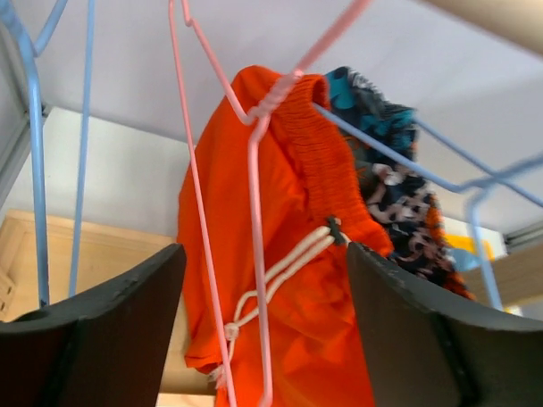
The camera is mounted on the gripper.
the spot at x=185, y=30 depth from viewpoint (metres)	0.504
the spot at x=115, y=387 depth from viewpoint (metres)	0.082
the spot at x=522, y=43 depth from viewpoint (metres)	0.116
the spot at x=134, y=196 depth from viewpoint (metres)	0.624
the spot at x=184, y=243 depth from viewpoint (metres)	0.501
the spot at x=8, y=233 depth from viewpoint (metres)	0.489
